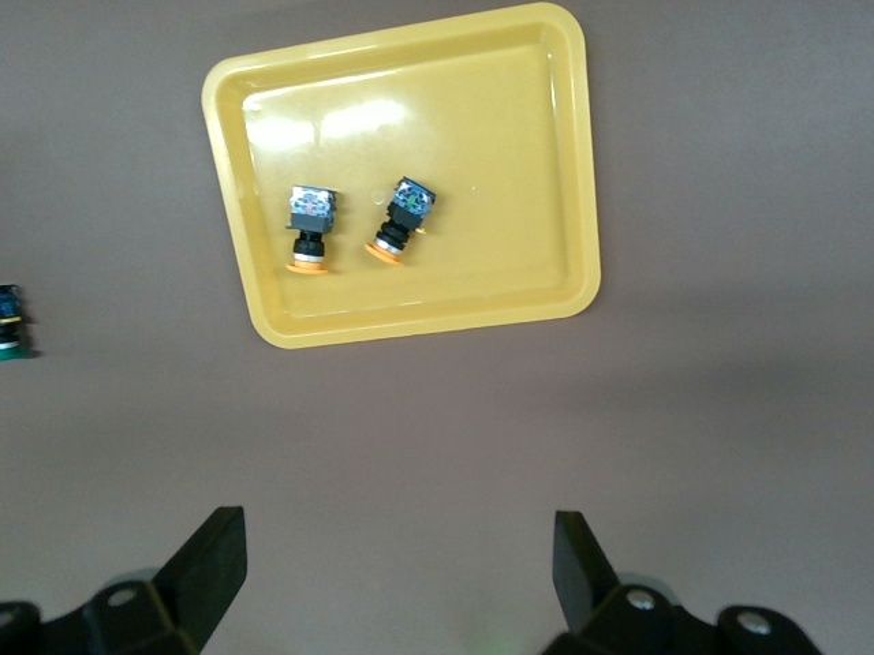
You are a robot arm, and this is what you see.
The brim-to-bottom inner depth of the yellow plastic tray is 1.0 inches.
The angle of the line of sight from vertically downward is 15°.
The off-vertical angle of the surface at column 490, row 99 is 89°.
